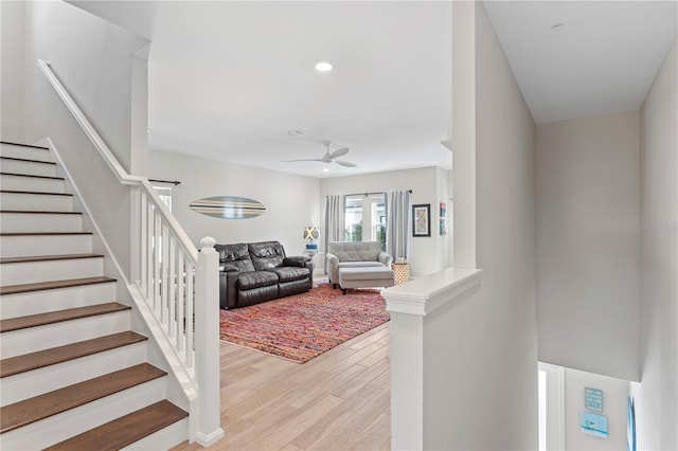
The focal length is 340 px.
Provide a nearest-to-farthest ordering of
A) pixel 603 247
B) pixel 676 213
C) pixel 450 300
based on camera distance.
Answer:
pixel 450 300
pixel 676 213
pixel 603 247

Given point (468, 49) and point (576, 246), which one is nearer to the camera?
point (468, 49)

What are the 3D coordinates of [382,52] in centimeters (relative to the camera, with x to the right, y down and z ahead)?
(33, -130, 258)

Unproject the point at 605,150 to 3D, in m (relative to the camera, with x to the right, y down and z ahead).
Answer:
(2.82, -0.79, 3.65)

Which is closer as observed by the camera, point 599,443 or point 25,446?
point 25,446

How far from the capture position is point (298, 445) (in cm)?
192

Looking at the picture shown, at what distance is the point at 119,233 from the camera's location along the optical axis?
2477 millimetres

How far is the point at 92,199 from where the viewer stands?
9.01 ft

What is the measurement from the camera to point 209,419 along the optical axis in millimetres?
1913

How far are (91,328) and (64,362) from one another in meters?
0.34

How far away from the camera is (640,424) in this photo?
11.3 feet

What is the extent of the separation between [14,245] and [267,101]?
7.87 feet

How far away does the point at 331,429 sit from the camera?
207 cm

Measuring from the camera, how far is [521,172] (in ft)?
10.1

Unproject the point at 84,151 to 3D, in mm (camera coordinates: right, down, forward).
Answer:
(-2079, -601, 2811)

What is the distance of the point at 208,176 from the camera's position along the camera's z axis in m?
6.39

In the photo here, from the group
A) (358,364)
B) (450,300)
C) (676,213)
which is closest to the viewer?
(450,300)

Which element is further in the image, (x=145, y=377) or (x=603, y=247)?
(x=603, y=247)

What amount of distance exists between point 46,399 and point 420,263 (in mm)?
6580

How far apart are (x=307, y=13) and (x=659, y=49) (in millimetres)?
2359

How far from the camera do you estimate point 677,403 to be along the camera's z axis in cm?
209

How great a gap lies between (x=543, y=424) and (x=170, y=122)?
690 cm

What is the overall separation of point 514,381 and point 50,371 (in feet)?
9.58
